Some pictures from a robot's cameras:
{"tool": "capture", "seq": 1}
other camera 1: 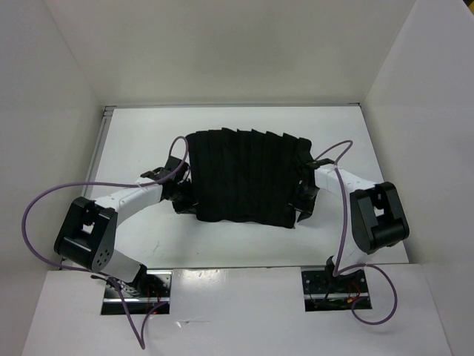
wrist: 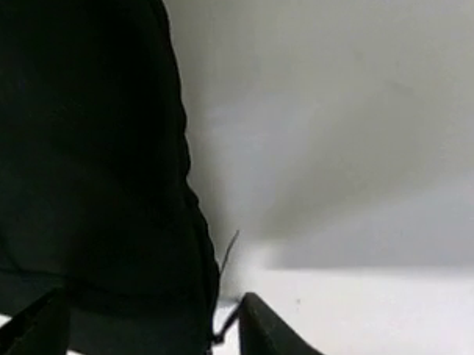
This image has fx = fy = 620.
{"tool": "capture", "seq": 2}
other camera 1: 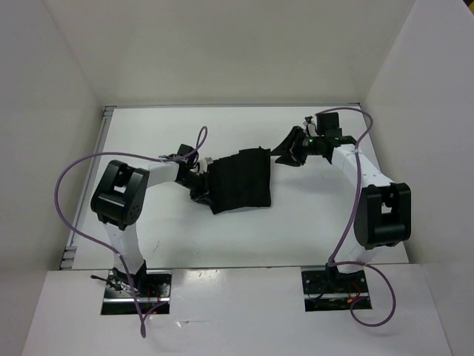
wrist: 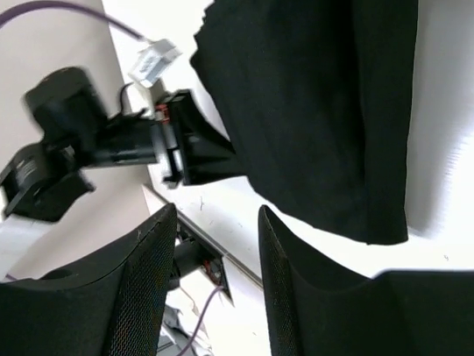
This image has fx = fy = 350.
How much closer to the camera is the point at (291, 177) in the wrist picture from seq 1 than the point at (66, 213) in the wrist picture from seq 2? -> 692 mm.
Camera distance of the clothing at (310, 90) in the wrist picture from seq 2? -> 243 mm.
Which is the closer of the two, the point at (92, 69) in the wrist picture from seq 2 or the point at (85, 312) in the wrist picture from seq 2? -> The point at (85, 312) in the wrist picture from seq 2.
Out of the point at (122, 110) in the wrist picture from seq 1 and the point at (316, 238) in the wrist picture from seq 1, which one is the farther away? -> The point at (316, 238) in the wrist picture from seq 1.
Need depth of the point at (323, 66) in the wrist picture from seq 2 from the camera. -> 233 mm.
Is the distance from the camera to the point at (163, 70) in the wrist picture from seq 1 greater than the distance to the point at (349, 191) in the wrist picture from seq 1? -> No.
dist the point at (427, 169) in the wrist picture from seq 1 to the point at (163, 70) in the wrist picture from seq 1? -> 59 mm.
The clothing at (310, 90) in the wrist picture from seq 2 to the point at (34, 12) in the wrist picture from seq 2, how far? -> 673 mm.
